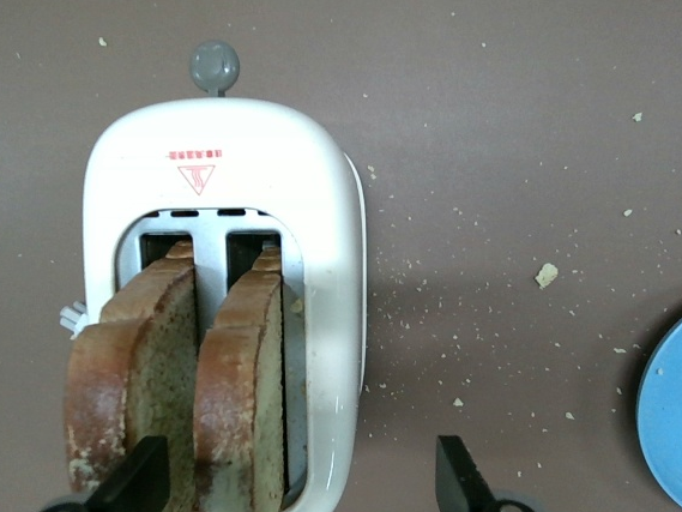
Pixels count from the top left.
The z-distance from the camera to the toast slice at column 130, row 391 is 14.9 cm.
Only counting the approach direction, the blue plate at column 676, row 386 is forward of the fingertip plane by 18.8 cm.
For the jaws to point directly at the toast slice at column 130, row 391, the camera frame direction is up.
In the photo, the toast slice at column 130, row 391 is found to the left of the gripper.
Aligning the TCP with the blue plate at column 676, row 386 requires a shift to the right.
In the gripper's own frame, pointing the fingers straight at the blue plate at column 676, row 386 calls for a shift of 27.5 cm to the right and 4.3 cm down.
